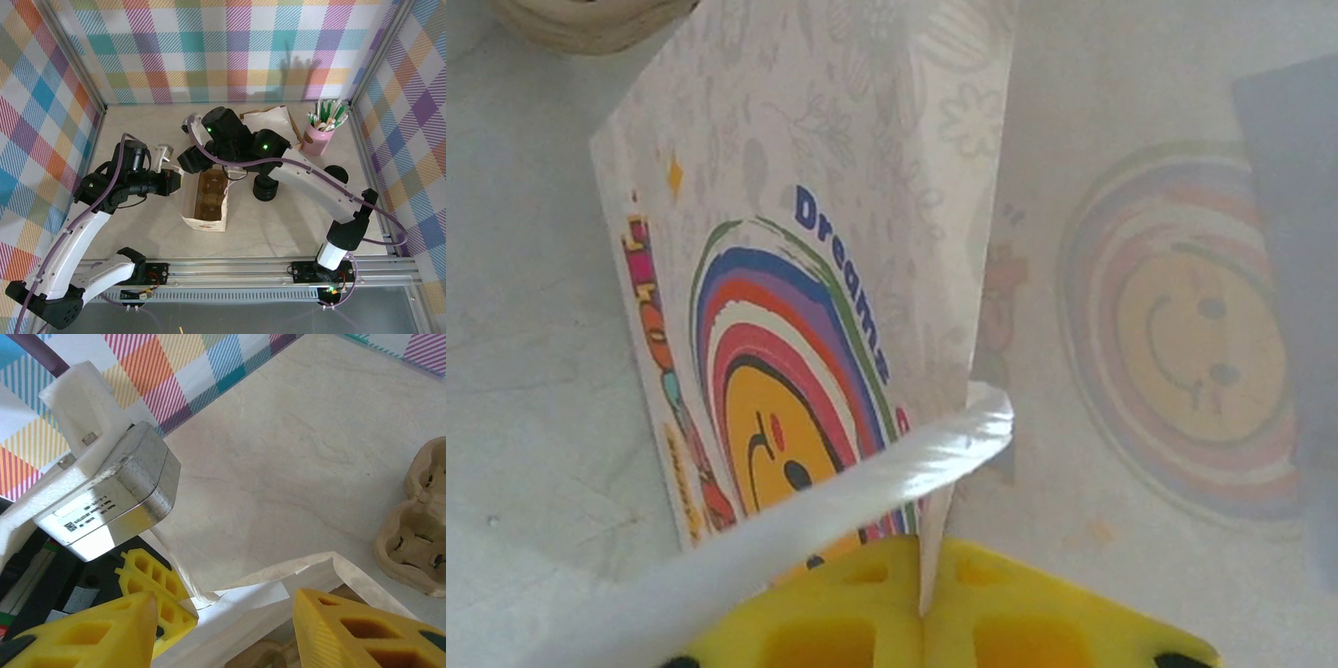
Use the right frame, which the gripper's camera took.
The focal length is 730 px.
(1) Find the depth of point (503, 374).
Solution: Approx. 313 mm
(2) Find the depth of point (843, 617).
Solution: Approx. 72 mm
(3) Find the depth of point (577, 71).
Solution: Approx. 348 mm
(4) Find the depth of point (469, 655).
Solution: Approx. 292 mm
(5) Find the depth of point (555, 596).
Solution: Approx. 308 mm
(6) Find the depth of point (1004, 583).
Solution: Approx. 77 mm
